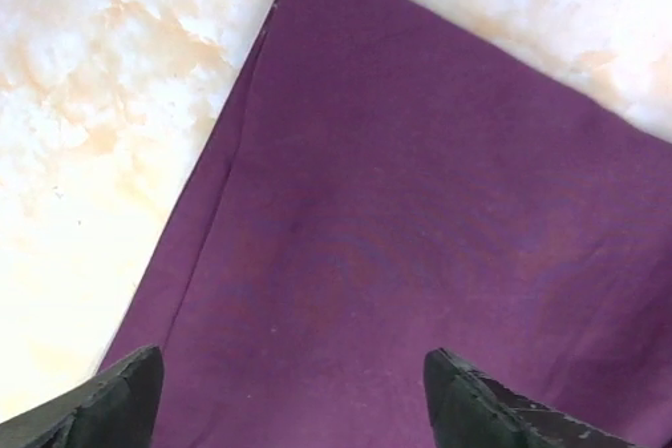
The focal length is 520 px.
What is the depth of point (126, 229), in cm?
25.9
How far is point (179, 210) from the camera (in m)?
0.25
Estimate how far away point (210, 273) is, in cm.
25.7
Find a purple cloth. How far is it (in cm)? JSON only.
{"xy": [400, 194], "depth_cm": 23.8}
